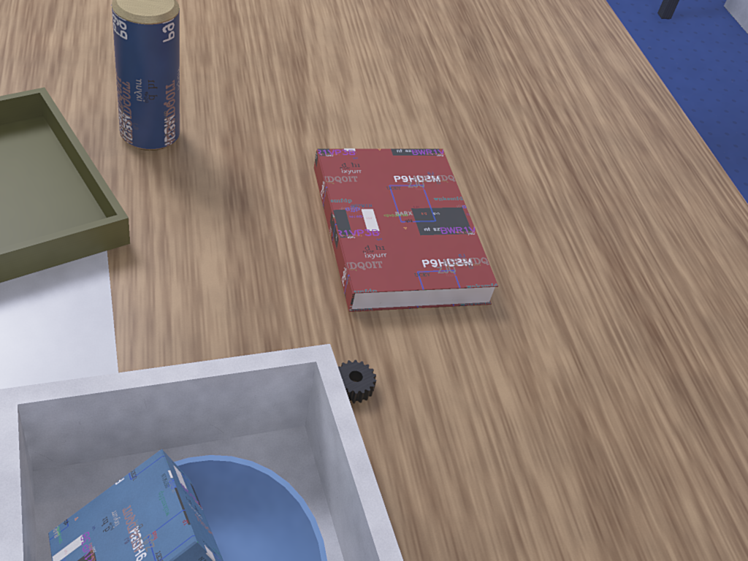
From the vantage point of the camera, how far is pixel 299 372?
545mm

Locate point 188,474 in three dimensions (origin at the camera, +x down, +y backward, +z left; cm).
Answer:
(11.0, -48.6, 10.5)

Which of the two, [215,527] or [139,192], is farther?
[139,192]

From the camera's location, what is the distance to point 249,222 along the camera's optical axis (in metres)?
0.73

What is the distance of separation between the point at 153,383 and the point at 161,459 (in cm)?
6.9

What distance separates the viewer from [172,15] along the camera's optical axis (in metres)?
0.69

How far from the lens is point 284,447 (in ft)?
1.90

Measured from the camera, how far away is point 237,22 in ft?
3.09

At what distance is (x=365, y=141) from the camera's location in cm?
83.2

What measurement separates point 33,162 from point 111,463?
1.008 ft

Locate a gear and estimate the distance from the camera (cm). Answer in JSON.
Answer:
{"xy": [361, 380], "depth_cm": 61.8}

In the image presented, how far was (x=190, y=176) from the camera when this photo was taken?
75.7 cm

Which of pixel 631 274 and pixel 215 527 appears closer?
pixel 215 527

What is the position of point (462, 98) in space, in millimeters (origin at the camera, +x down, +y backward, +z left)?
(-193, -911, -93)

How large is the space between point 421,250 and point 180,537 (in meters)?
0.36

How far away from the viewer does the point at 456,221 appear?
0.74 meters

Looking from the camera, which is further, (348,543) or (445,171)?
(445,171)

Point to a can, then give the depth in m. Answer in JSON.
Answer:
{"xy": [147, 71], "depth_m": 0.709}

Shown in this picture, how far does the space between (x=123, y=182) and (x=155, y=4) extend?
15.1cm
